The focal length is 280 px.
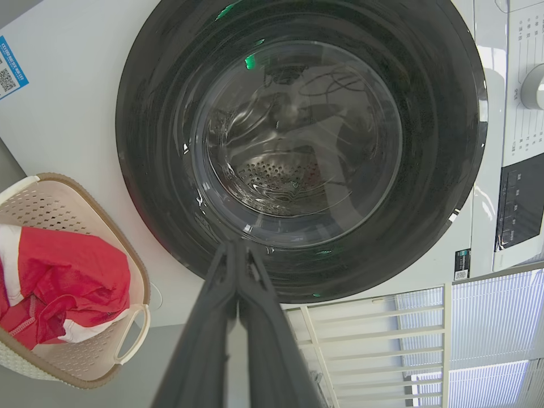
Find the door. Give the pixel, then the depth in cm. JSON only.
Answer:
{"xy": [301, 142], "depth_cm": 40.3}

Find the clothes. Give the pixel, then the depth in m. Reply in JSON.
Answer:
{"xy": [69, 277], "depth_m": 0.336}

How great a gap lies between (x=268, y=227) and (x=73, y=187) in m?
0.310

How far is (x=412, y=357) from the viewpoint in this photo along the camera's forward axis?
1575 mm

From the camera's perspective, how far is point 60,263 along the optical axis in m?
0.319

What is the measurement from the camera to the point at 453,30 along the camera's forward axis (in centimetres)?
28.3

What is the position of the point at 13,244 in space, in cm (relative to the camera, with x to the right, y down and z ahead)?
(-30.1, 4.8, 28.7)

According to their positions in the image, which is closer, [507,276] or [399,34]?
[399,34]

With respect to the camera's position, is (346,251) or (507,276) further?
(507,276)

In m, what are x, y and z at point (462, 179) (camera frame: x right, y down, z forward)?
(0.231, -0.030, 0.353)

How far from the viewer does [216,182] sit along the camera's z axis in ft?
1.429

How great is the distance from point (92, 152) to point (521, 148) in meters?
0.607

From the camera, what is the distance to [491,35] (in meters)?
0.314

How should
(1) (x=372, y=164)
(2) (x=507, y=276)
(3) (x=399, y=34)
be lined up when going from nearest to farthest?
(3) (x=399, y=34), (1) (x=372, y=164), (2) (x=507, y=276)

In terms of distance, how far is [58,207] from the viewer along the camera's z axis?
0.393 meters

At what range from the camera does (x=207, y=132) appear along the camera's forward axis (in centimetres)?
39.5

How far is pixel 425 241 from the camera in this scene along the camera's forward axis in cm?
39.4

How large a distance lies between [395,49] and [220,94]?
215mm

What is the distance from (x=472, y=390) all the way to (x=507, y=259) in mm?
1988
